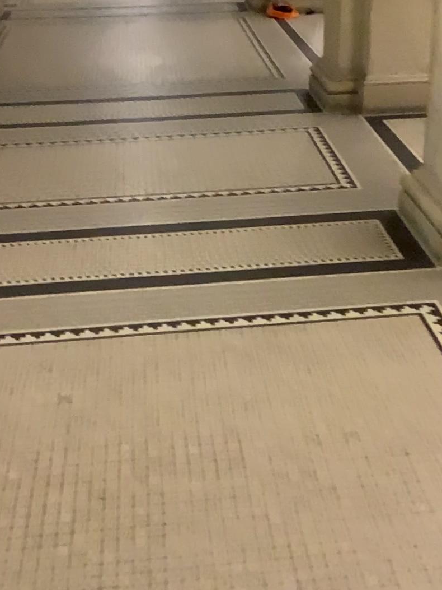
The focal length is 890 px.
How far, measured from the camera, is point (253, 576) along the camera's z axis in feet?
8.26

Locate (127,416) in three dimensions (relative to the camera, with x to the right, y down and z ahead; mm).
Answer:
(-325, 421, 3184)

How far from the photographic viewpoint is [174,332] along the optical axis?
371cm

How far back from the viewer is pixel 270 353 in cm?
354

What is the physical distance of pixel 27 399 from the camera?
3.29m

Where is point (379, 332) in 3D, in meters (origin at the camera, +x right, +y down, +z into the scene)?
(0.65, 0.15, 3.66)

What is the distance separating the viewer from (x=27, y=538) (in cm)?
267

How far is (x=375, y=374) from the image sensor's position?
11.1ft

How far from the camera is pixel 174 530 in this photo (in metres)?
2.68

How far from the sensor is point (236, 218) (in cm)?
466

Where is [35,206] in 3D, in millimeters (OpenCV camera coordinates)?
(-1002, -477, 4794)

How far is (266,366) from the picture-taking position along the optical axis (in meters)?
3.45
